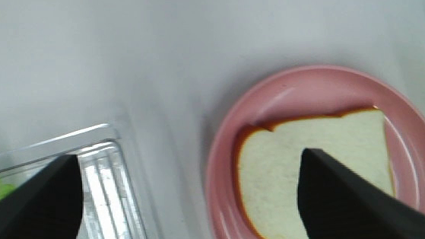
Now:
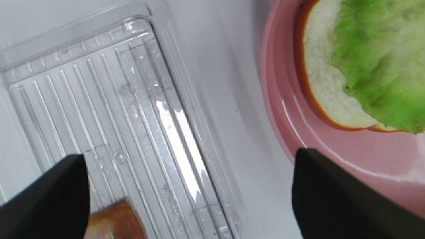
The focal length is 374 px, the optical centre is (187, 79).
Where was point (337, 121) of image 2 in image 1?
[265, 236]
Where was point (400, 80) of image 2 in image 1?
hidden
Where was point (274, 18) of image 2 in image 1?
[217, 147]
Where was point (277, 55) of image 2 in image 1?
[219, 176]
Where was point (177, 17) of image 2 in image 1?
[139, 136]
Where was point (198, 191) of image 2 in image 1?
out of view
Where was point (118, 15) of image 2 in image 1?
[90, 131]
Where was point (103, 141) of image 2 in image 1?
out of view
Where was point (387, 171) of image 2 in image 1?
out of view
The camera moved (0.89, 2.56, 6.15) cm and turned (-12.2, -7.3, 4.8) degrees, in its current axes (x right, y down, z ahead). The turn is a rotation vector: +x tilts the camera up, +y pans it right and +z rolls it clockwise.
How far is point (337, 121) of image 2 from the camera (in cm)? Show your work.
Same point in image 1: (265, 236)
Lens distortion: small
Corrected for the turn = (265, 236) rotated by (12.2, 7.3, -4.8) degrees = (319, 144)
Parallax in y = 144 − 121 = 23 px
Pixels from centre = 144 − 79 = 65 px
Depth = (focal length × move down − pixels from centre × move ahead) ÷ parallax = (374 × 2.56 − 65 × 6.15) ÷ 23 = (957.44 − 399.75) ÷ 23 = 557.69 ÷ 23 = 24.2 cm
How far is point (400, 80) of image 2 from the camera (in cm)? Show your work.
Same point in image 1: hidden, so can't triangulate
Depth by eye ≈ 23.7 cm
